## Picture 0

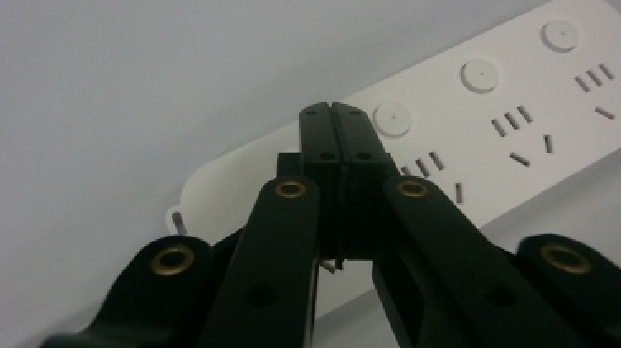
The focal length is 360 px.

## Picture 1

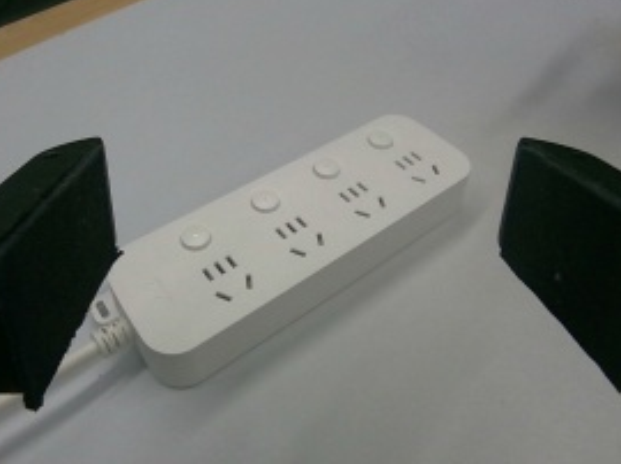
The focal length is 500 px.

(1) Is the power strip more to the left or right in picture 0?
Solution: right
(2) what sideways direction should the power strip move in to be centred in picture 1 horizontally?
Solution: right
